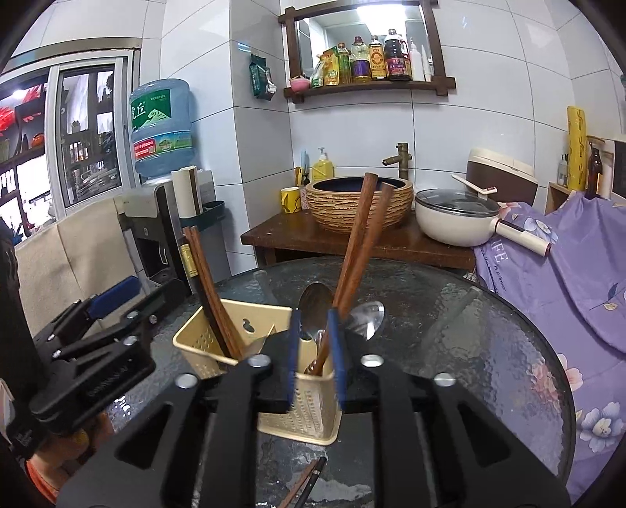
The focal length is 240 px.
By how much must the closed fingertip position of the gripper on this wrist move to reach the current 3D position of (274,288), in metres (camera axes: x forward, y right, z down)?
(0.402, -0.087, 0.046)

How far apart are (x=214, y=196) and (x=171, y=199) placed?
23.2 centimetres

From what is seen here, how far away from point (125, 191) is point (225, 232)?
20.07 inches

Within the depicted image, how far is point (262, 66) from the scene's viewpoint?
765 mm

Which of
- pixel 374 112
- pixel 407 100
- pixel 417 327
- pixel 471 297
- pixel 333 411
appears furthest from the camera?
pixel 374 112

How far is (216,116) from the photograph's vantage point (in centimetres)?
76.6

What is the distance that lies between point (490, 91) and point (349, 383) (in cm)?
118.1

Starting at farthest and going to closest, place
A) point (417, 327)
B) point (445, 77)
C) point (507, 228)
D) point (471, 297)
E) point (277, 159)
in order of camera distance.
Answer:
1. point (277, 159)
2. point (445, 77)
3. point (507, 228)
4. point (471, 297)
5. point (417, 327)

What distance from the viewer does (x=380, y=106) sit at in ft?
2.897

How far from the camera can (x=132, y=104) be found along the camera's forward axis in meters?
0.586

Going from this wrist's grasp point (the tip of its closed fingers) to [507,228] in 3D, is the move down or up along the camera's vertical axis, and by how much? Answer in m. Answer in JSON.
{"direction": "up", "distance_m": 0.101}

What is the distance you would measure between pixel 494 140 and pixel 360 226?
3.461 feet

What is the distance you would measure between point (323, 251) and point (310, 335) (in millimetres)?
558

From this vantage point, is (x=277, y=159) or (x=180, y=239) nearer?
(x=180, y=239)

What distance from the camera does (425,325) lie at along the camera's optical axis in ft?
1.230

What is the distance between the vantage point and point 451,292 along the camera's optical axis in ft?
1.464

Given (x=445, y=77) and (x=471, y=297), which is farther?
(x=445, y=77)

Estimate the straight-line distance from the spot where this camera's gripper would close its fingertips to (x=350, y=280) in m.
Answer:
0.035

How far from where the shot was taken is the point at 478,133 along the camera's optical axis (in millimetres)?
749

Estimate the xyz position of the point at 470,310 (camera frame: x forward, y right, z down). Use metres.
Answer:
(0.384, 0.306, 0.113)

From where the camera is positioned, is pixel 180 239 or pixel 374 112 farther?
pixel 374 112

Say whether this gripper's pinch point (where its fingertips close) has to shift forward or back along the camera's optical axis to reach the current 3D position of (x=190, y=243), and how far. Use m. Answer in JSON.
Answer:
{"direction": "forward", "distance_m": 0.087}

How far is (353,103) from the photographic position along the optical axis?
3.020ft

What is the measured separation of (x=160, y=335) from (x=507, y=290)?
2.736 feet

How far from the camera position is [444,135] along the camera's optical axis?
82.4cm

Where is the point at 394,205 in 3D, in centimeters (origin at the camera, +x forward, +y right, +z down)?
(69.7, 24.7, -14.2)

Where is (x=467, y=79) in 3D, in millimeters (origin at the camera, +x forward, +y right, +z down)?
(658, 653, -734)
